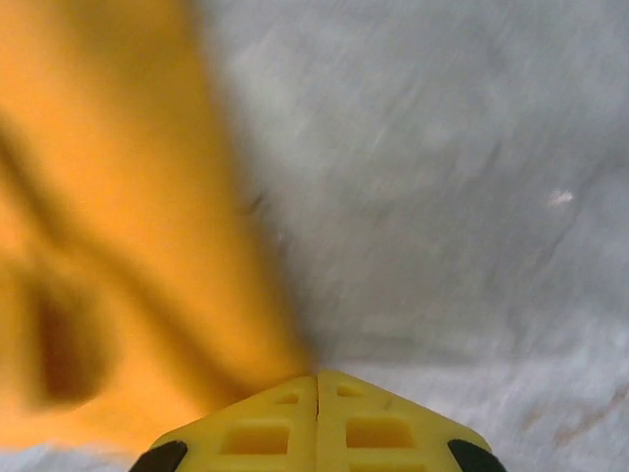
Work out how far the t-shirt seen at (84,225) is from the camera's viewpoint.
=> 9.4cm.
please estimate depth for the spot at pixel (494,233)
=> 8.1cm.
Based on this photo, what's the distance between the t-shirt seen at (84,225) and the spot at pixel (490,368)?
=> 9.7cm.
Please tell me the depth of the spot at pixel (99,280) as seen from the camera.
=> 10.1cm.
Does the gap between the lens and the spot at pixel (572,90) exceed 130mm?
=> No.
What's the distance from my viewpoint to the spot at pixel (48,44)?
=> 7.6cm.
